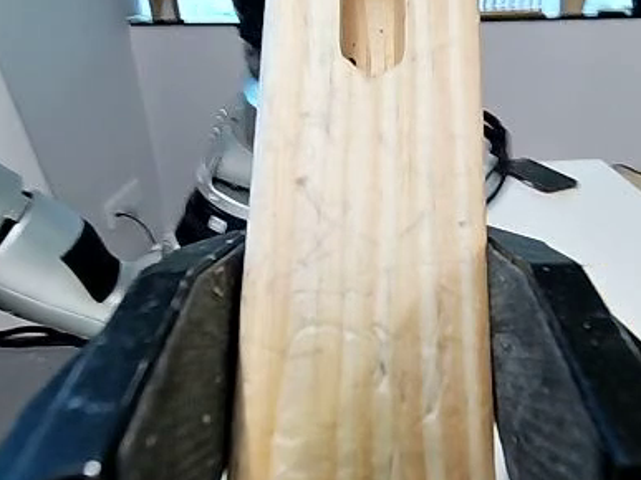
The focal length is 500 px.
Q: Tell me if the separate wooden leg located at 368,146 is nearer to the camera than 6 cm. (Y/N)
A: N
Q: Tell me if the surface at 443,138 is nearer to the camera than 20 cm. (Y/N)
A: Y
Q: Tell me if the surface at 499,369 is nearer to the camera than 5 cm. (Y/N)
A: N
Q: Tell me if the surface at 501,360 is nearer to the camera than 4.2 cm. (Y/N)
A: N
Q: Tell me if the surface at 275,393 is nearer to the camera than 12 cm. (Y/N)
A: Y
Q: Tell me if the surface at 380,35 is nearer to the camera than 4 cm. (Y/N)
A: N
